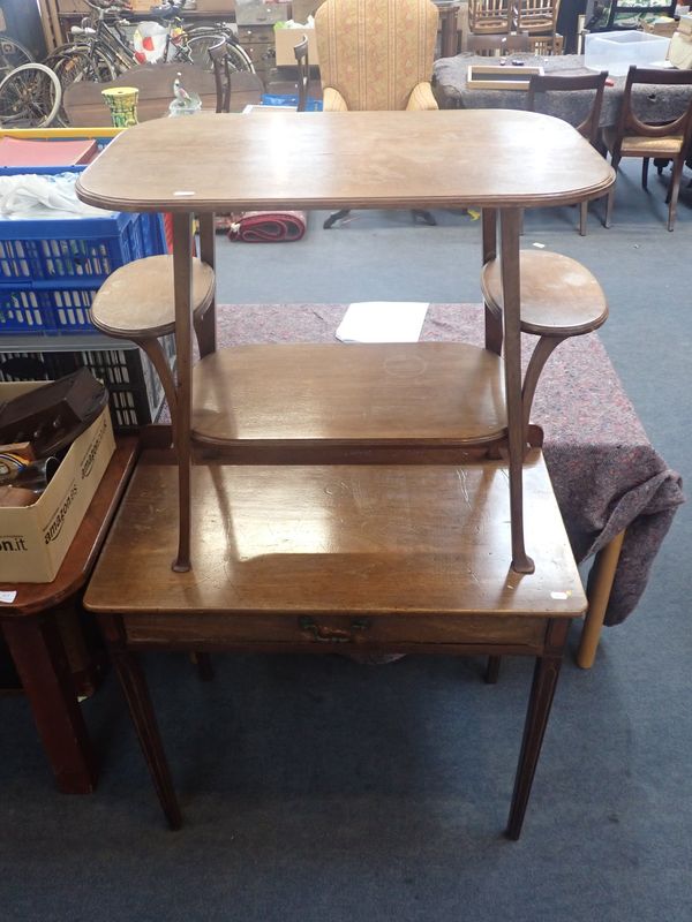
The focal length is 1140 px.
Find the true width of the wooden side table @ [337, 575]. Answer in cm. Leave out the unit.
89
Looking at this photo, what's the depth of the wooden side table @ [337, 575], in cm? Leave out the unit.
208
